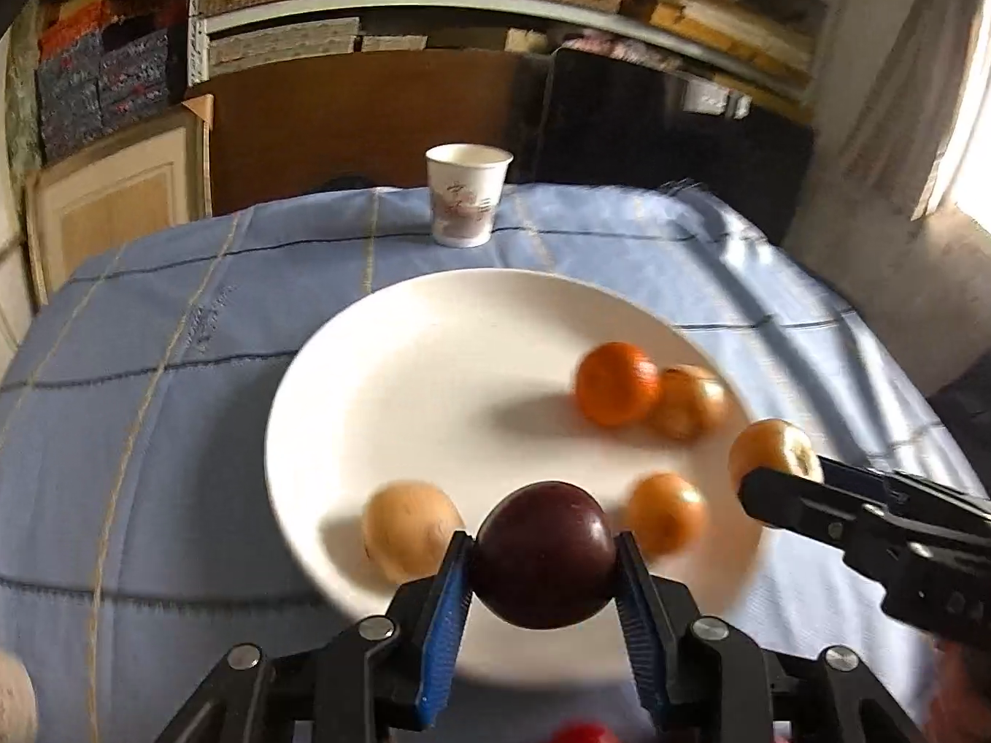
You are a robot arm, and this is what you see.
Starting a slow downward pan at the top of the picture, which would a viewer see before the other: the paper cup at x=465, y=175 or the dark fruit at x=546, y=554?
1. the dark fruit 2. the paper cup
2. the paper cup
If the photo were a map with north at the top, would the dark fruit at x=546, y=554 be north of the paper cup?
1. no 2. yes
1. no
